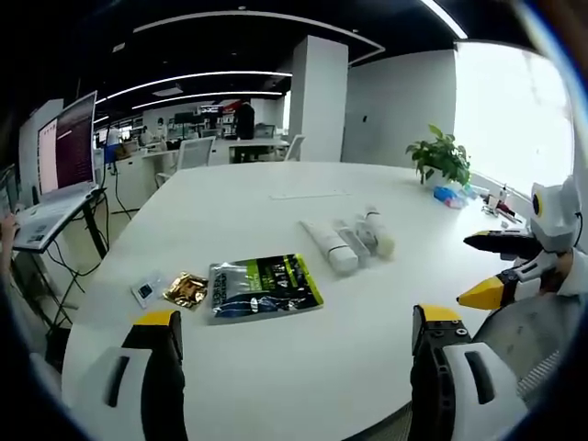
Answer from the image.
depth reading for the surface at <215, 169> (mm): 941
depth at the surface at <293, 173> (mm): 905
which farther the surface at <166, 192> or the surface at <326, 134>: surface at <326, 134>
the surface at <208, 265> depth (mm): 306
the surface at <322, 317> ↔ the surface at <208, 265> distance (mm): 208
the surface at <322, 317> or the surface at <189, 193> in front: surface at <322, 317>
